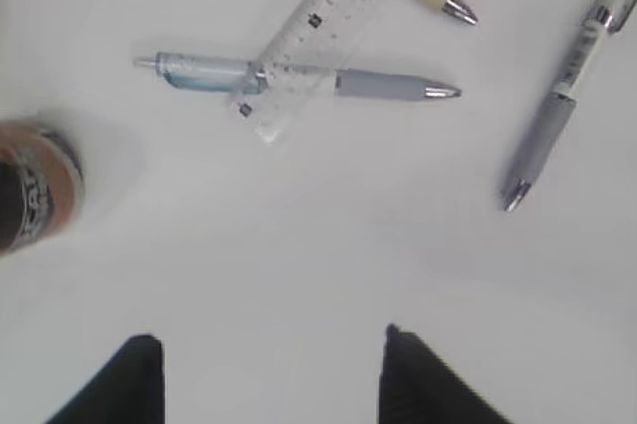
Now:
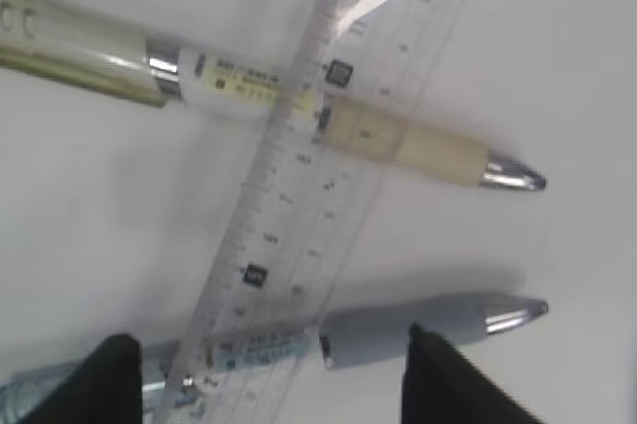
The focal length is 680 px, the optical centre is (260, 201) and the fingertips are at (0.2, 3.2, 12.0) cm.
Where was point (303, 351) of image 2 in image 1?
[325, 74]
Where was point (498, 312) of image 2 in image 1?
[434, 87]
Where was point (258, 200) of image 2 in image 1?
out of view
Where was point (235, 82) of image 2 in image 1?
out of view
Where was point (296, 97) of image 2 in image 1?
out of view
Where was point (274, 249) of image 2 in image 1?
[329, 9]
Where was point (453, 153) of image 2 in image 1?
out of view
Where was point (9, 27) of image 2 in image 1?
out of view
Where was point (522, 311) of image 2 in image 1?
[447, 89]
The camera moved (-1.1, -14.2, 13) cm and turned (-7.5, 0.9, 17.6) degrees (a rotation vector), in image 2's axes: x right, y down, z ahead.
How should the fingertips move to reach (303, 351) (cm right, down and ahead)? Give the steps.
Match in image 1: (325, 74)
Lens distortion: small
With the camera's turn undone = (325, 74) rotated by (7.5, -0.9, -17.6) degrees = (260, -32)
Shift in y = -32 − 351 = -383 px
Pixels from centre = -32 − 201 = -233 px
Depth = (focal length × move down − pixels from centre × move ahead) ÷ shift = (680 × (-14.2) − (-233) × 13) ÷ (-383) = (-9656 − (-3029)) ÷ (-383) = -6627 ÷ (-383) = 17.3 cm
Right of the camera = (x − centre x) × depth ÷ focal length = (303 − 260) × 17.3 ÷ 680 = 1.1 cm
Down from the camera = (y − centre y) × depth ÷ focal length = (351 − 201) × 17.3 ÷ 680 = 3.8 cm
Offset = (right, down, depth) − fingertips = (1.1, 3.8, 17.3) − (0.2, 3.2, 12.0) = (0.9, 0.6, 5.3) cm
Would closing now pinch that exact spot? no
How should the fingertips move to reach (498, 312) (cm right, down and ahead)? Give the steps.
Match in image 1: (434, 87)
Lens distortion: small
With the camera's turn undone = (434, 87) rotated by (7.5, -0.9, -17.6) degrees = (371, -53)
Shift in y = -53 − 312 = -365 px
Pixels from centre = -53 − 201 = -254 px
Depth = (focal length × move down − pixels from centre × move ahead) ÷ shift = (680 × (-14.2) − (-254) × 13) ÷ (-365) = (-9656 − (-3302)) ÷ (-365) = -6354 ÷ (-365) = 17.4 cm
Right of the camera = (x − centre x) × depth ÷ focal length = (498 − 260) × 17.4 ÷ 680 = 6.1 cm
Down from the camera = (y − centre y) × depth ÷ focal length = (312 − 201) × 17.4 ÷ 680 = 2.8 cm
Offset = (right, down, depth) − fingertips = (6.1, 2.8, 17.4) − (0.2, 3.2, 12.0) = (5.9, -0.4, 5.4) cm
Would closing now pinch that exact spot? no
